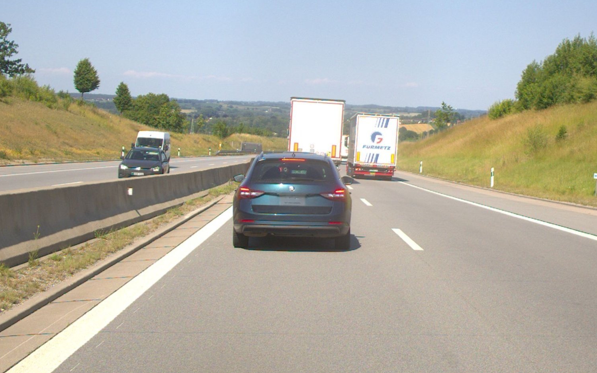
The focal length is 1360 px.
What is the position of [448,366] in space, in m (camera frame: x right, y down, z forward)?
(1.08, 1.28, 9.81)

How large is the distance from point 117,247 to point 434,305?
274 inches

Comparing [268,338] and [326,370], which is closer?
[326,370]

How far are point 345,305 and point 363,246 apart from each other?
838 centimetres

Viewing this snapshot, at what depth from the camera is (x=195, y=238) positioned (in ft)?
76.2

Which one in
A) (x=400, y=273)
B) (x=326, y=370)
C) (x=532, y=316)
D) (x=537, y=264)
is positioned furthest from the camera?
(x=537, y=264)

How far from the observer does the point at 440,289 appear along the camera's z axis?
1517 centimetres

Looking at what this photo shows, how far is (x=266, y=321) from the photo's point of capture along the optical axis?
12207 mm

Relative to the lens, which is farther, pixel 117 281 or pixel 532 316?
pixel 117 281

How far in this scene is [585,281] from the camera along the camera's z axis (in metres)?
16.6

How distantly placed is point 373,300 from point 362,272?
10.3 feet

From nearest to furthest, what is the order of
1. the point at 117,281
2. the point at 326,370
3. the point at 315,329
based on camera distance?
the point at 326,370 → the point at 315,329 → the point at 117,281

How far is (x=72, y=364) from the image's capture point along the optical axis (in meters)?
9.77

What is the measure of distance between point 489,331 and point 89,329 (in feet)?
11.3

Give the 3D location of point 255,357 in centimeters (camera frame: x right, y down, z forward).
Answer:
(-32, 126, 1017)

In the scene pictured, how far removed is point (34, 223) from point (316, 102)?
154ft

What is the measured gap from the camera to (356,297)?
1420cm

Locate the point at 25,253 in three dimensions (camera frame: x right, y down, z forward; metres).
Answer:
(-3.21, 0.79, 16.16)

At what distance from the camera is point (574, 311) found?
1328 centimetres

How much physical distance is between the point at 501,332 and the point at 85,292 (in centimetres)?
521

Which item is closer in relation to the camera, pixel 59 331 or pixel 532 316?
pixel 59 331

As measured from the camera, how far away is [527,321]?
12464mm

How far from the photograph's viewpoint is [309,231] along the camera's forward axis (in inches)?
731
